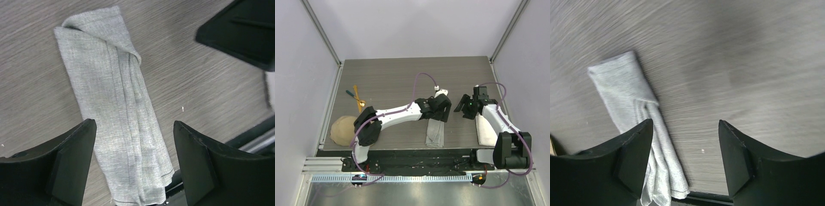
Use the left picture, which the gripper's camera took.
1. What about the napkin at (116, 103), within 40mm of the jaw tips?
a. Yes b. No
b. No
